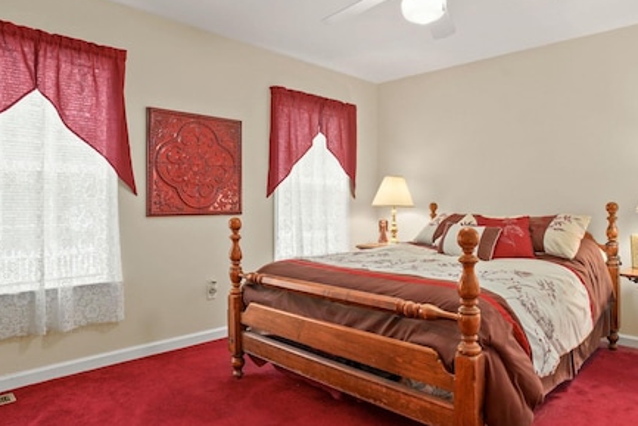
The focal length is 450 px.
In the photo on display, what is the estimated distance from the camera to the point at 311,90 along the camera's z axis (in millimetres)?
4515

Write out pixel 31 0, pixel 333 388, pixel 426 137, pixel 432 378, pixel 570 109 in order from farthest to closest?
1. pixel 426 137
2. pixel 570 109
3. pixel 31 0
4. pixel 333 388
5. pixel 432 378

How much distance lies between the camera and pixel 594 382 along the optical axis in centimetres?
265

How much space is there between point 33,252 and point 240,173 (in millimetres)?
1593

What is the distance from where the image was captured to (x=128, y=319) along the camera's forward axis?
11.0ft

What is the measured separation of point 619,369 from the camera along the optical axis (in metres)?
2.86

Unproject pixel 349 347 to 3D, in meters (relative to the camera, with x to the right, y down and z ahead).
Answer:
(0.16, 0.65, 2.19)

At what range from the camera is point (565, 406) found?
2.34m

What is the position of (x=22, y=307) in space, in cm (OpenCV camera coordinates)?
(-177, 57, 291)

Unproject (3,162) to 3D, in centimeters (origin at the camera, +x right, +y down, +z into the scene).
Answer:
(-182, -29, 282)

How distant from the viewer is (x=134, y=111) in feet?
11.1

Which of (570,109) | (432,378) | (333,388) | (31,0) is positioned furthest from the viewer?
(570,109)

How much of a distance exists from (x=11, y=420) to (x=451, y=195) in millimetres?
3720

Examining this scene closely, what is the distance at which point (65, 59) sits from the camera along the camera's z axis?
3027 millimetres

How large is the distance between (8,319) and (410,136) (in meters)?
3.73

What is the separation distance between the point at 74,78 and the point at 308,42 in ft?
5.94

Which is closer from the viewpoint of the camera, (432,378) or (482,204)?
(432,378)

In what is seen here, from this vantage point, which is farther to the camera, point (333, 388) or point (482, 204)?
point (482, 204)

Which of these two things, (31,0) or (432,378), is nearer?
(432,378)

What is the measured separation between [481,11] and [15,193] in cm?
324

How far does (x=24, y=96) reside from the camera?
9.41ft

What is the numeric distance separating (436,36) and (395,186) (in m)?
1.91

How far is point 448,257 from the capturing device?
10.7ft
